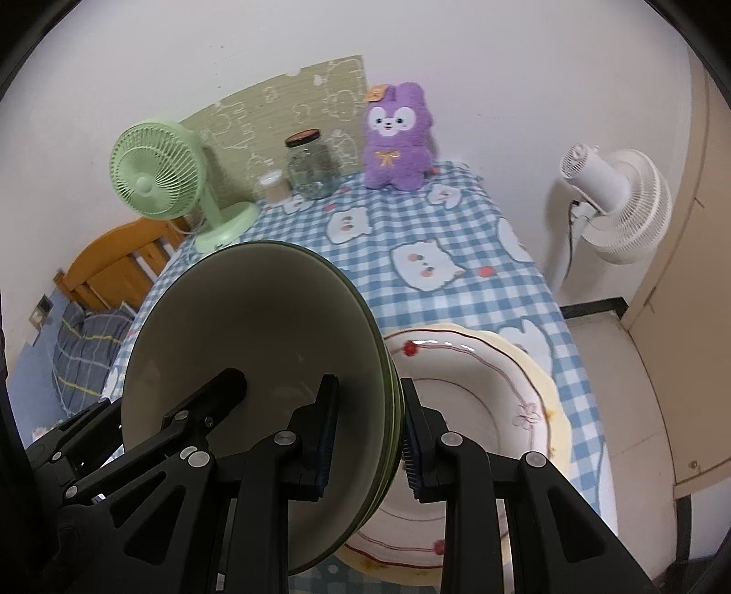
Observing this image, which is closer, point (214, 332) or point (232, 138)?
point (214, 332)

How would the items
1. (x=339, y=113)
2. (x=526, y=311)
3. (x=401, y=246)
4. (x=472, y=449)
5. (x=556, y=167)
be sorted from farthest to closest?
(x=556, y=167) → (x=339, y=113) → (x=401, y=246) → (x=526, y=311) → (x=472, y=449)

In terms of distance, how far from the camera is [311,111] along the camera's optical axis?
46.8cm

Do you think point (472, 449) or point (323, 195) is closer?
point (472, 449)

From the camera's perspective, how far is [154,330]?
0.361ft

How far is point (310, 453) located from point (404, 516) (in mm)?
128

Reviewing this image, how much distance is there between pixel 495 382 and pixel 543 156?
64.3 centimetres

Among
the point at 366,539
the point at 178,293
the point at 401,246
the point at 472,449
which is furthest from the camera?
the point at 401,246

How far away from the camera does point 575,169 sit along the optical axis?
15.05 inches

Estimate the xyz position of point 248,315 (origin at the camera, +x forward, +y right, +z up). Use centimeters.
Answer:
(13.0, -5.6, -0.1)

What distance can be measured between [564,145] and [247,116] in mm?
753

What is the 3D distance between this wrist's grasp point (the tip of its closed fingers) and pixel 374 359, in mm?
55

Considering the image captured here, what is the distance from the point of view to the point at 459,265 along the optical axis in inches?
13.33

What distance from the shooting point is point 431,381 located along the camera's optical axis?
222 mm

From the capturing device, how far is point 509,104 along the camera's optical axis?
16.79 inches

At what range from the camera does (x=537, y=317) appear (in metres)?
0.264

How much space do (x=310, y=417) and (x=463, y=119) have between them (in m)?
0.640

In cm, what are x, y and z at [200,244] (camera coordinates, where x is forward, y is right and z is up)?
(52.6, -35.3, 15.1)

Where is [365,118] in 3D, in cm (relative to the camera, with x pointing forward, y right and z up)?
(44.7, 0.4, 37.6)

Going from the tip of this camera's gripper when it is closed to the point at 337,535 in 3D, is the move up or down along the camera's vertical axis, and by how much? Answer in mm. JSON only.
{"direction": "down", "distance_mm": 26}

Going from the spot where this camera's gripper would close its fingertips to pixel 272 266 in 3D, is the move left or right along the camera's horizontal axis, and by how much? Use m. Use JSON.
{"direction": "left", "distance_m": 0.038}

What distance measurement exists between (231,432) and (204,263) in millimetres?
91

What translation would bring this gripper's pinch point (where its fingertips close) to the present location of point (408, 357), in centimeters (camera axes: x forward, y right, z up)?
(9.2, 3.5, 0.2)

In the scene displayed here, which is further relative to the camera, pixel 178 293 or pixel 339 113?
pixel 339 113

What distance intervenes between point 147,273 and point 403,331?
97.9 centimetres

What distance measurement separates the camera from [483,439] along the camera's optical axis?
183 mm

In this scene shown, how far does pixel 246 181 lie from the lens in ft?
1.915
